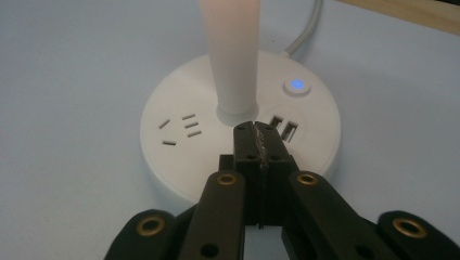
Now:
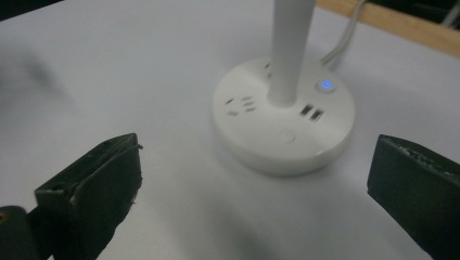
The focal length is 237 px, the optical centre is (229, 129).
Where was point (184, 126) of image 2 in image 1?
[113, 161]
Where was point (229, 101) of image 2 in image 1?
[163, 124]
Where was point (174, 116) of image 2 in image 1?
[98, 149]
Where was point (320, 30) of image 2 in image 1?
[282, 13]
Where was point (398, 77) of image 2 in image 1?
[382, 61]
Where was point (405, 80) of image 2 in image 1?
[390, 64]
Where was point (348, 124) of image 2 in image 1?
[335, 138]
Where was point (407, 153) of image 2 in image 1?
on the gripper
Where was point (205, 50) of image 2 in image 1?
[141, 51]
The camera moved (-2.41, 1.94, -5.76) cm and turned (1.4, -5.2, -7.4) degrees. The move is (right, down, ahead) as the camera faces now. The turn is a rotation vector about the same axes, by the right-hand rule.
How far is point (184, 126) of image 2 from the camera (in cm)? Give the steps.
Same point in image 1: (113, 161)
Lens distortion: small
Corrected for the turn = (113, 161) rotated by (-1.4, 5.2, 7.4) degrees = (135, 152)
Shift in x = 135 - 184 = -49 px
Pixels from centre = 135 - 229 = -94 px
Depth = (focal length * move right - pixels from centre * move ahead) / shift = (237 * (-2.41) - (-94) * (-5.76)) / (-49) = (-571.17 - 541.44) / (-49) = -1112.61 / (-49) = 22.7 cm
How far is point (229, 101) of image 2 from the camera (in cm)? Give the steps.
Same point in image 1: (163, 124)
Lens distortion: small
Corrected for the turn = (163, 124) rotated by (-1.4, 5.2, 7.4) degrees = (186, 123)
Shift in x = 186 - 229 = -43 px
Pixels from centre = 186 - 229 = -43 px
Depth = (focal length * move right - pixels from centre * move ahead) / shift = (237 * (-2.41) - (-43) * (-5.76)) / (-43) = (-571.17 - 247.68) / (-43) = -818.85 / (-43) = 19.0 cm
